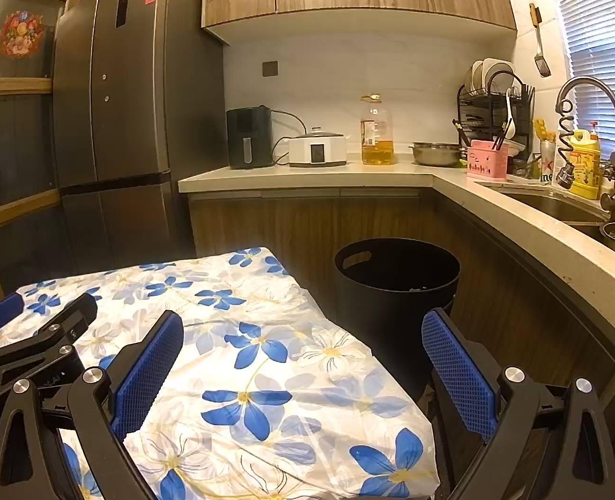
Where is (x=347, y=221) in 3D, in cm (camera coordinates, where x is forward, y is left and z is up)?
(106.7, -14.8, 10.4)

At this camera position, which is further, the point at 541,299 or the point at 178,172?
the point at 178,172

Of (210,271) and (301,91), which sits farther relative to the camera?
(301,91)

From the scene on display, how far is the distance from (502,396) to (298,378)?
1.004 ft

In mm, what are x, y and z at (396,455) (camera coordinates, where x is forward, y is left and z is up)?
(238, -93, -214)

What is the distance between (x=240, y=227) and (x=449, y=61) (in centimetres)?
141.8

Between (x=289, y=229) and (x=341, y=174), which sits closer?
(x=341, y=174)

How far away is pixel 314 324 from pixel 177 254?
843 millimetres

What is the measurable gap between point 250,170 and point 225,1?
860mm

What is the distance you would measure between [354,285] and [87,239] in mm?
1315

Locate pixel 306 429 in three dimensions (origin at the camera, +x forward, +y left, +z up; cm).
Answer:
(27.3, 0.0, -19.4)

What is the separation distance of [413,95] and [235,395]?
157.5cm

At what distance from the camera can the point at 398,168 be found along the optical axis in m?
1.111

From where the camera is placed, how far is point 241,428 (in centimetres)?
27.4

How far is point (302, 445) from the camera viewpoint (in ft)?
0.841

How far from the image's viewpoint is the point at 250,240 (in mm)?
1143

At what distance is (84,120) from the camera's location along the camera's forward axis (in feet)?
2.913

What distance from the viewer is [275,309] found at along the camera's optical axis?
49.0 centimetres

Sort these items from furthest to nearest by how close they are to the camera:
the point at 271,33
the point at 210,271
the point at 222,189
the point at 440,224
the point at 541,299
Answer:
the point at 271,33
the point at 222,189
the point at 440,224
the point at 210,271
the point at 541,299

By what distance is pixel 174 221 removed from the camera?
1.058 meters

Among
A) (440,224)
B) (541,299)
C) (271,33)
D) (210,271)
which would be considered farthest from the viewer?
(271,33)

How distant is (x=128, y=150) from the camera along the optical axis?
36.24 inches

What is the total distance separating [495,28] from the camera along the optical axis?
86.5 cm
